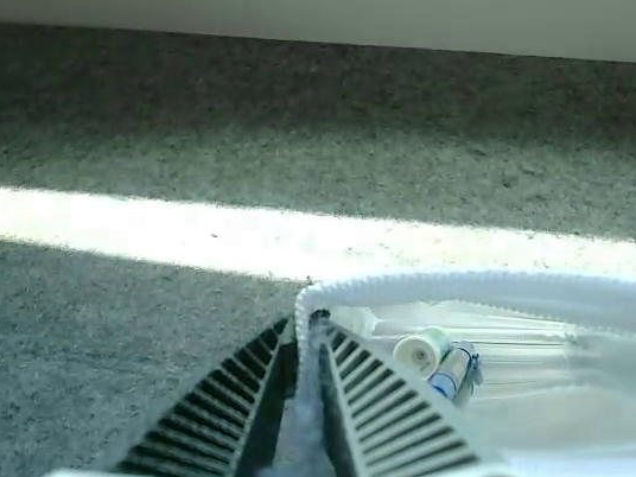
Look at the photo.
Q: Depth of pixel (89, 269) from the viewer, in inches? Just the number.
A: 11.0
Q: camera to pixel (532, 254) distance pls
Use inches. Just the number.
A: 11.3
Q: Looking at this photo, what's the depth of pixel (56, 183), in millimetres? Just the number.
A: 299
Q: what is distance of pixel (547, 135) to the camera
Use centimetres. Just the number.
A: 31.9
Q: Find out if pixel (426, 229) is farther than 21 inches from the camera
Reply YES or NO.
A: NO.
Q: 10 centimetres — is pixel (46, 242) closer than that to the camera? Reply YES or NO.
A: NO.
